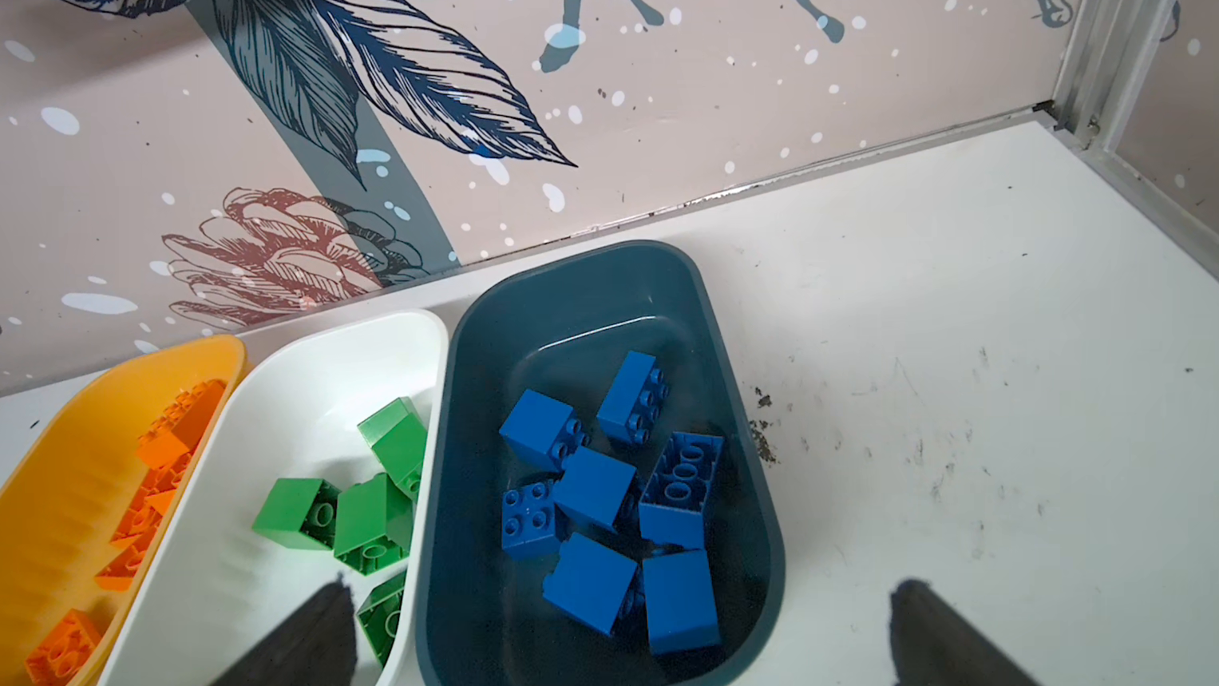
A gripper closing on the blue lego near (676, 495) needs an opening of about 3 centimetres.
The estimated depth of the green lego near (298, 509) from the camera is 33 centimetres.
From where the picture was taken, the blue tub near (522, 672) is about 27 centimetres away.
